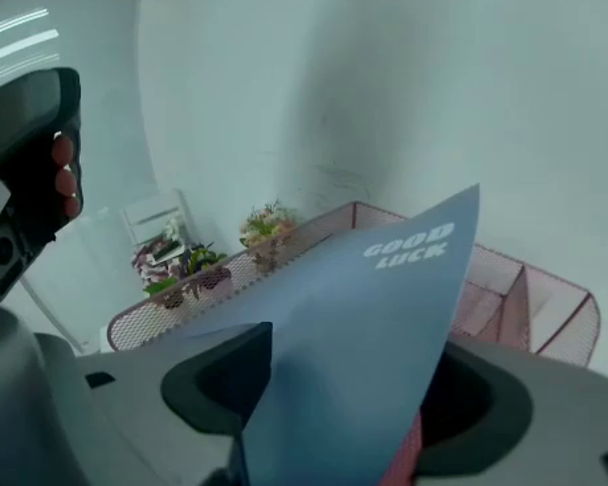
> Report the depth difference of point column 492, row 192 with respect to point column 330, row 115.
-13.3 centimeters
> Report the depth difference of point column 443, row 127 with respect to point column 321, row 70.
-8.8 centimeters
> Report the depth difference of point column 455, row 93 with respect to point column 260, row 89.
-23.3 centimeters
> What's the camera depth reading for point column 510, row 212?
17.7 centimeters
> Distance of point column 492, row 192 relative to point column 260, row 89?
50.9 centimeters
